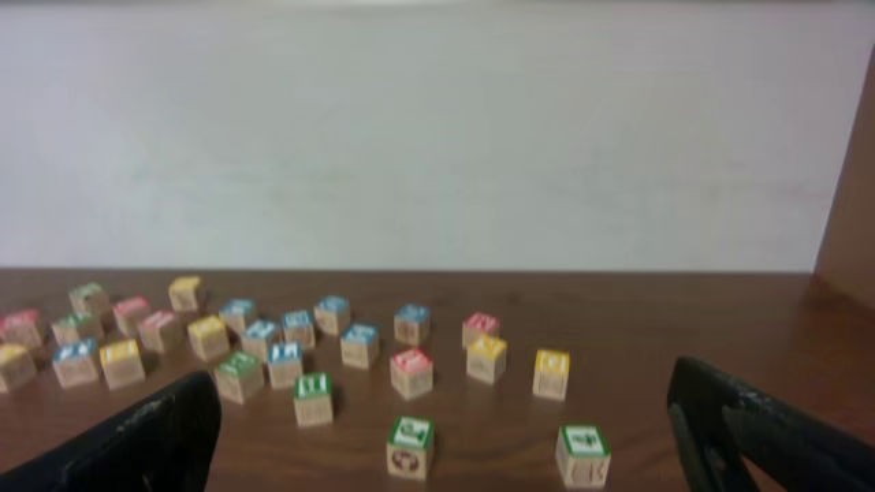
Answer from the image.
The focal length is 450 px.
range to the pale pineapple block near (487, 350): 17.0 inches
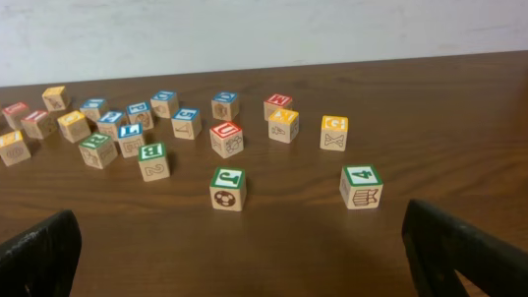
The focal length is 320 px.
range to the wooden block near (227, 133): 15.1 inches
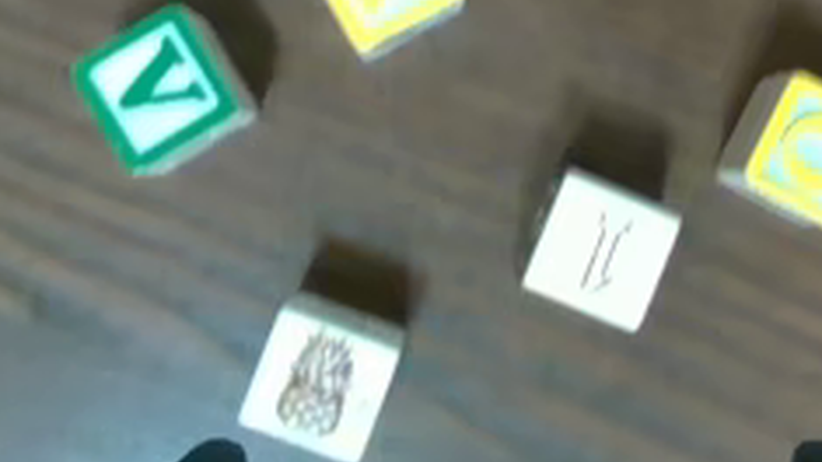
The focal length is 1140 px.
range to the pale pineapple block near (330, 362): 10.5 inches
